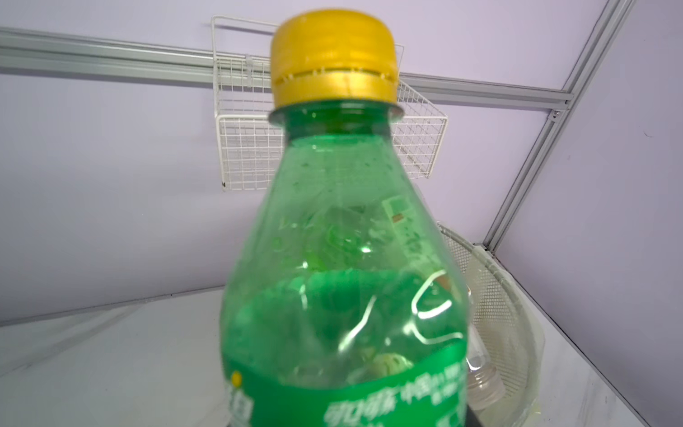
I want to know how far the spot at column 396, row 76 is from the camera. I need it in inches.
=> 3
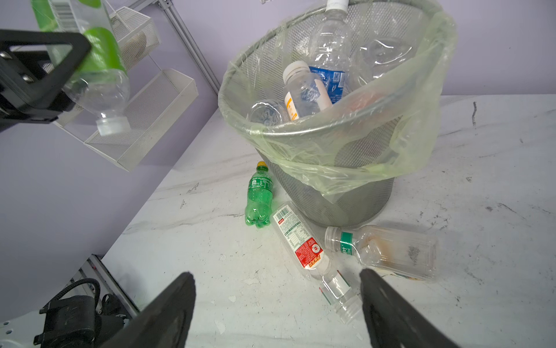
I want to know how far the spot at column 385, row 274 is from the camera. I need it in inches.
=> 13
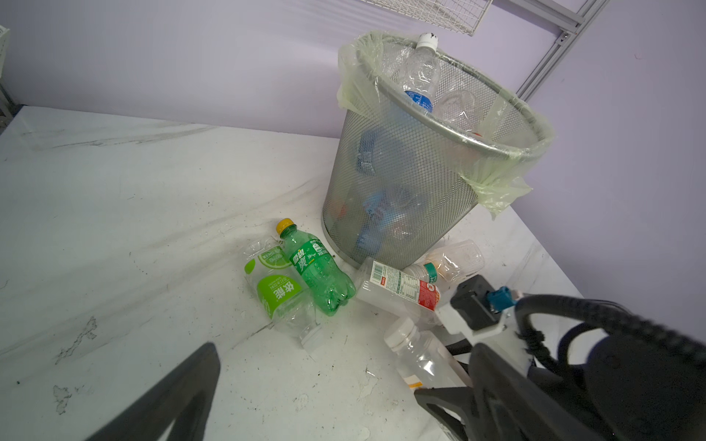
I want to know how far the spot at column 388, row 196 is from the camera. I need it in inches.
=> 13
